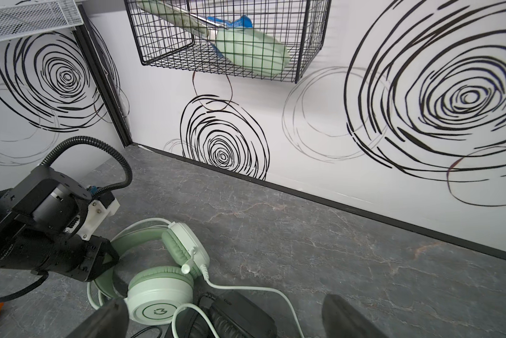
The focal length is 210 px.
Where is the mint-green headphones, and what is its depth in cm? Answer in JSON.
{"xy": [161, 287], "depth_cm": 27.5}
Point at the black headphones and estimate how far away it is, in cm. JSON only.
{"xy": [244, 325], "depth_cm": 25.7}
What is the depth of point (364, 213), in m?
0.48
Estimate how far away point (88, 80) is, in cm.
68.6
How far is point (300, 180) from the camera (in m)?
0.55
